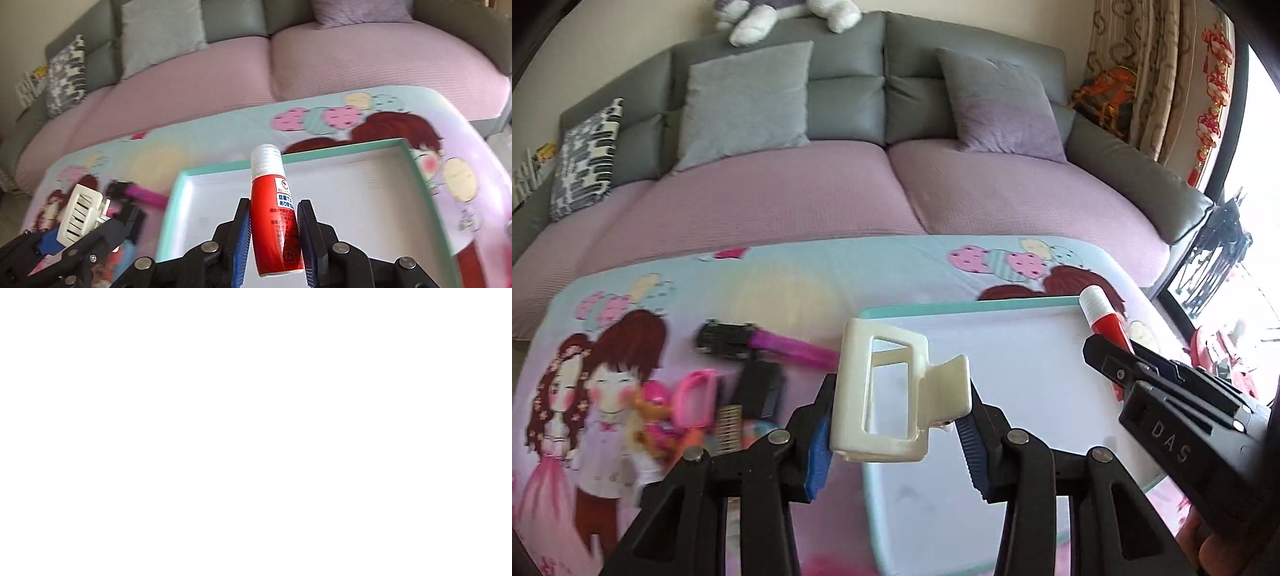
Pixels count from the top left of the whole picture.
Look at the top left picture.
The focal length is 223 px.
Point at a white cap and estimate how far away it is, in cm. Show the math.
Position in the image: (268, 161)
Endpoints: (251, 163), (281, 159)
Apparent size = sqrt((281 - 251)^2 + (163 - 159)^2) = 30 px
Real size ≈ 1.8 cm
Distance from the camera = focal length * real size / apparent size = 223 * 1.8 / 30 = 13.4 cm
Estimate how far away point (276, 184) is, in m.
0.114
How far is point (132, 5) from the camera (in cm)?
69.3
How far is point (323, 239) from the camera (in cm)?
8.2
